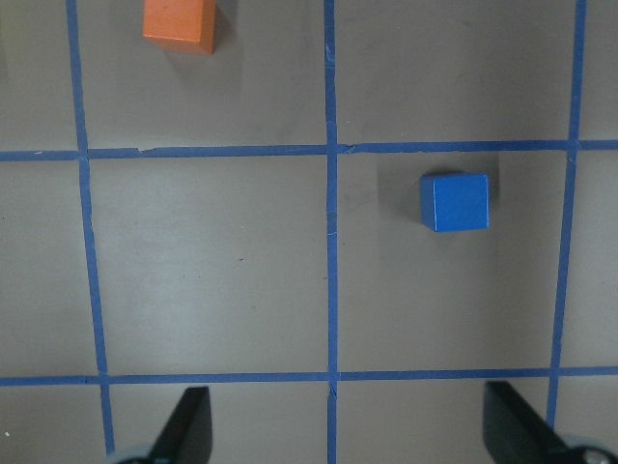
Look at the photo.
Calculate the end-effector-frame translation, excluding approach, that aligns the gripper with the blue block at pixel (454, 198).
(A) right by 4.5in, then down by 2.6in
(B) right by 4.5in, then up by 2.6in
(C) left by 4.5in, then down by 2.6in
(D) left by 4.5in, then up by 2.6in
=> (B)
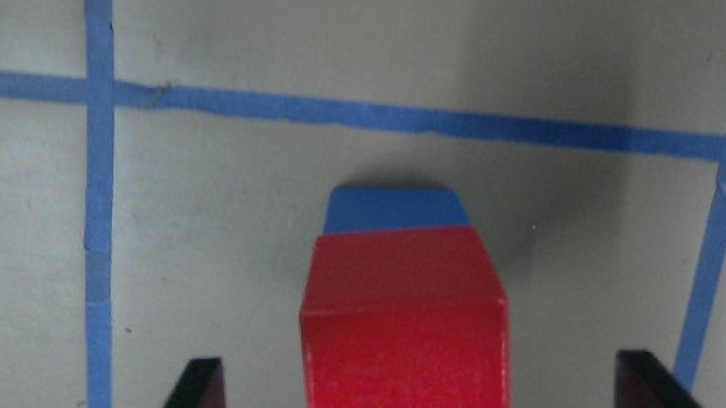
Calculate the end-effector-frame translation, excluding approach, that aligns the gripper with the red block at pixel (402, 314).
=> Left by 0.1in, then up by 0.6in
